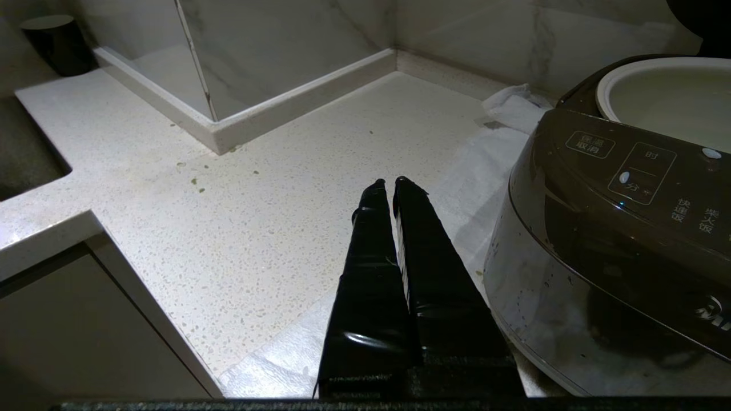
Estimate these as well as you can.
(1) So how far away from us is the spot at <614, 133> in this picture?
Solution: 0.208 m
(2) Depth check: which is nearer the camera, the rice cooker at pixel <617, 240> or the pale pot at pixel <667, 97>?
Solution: The rice cooker
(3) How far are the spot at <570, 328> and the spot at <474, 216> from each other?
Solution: 0.230 m
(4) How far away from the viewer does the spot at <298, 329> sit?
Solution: 0.345 m
